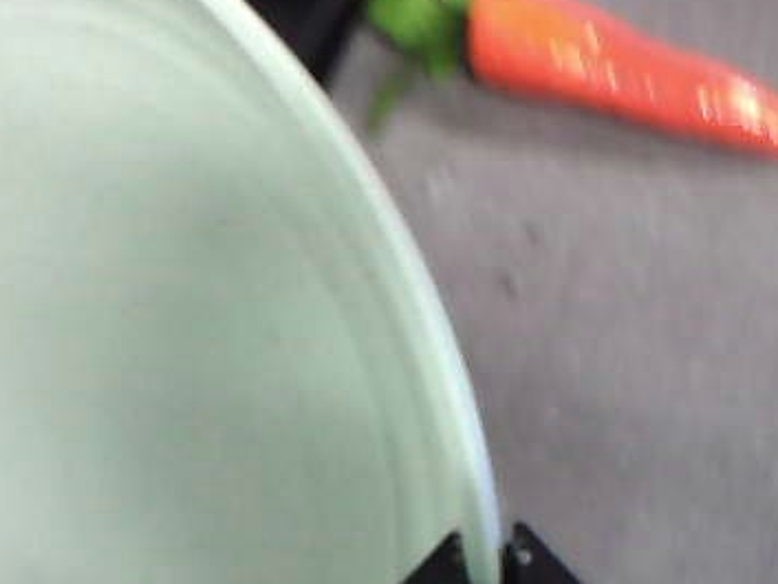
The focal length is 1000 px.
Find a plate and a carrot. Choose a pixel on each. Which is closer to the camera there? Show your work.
Plate: at (128, 422), depth: about 17.0 cm
Carrot: at (530, 40), depth: about 40.1 cm
Depths: 17.0 < 40.1
Answer: plate
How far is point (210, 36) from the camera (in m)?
0.133
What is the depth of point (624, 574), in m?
0.363
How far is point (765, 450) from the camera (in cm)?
36.4
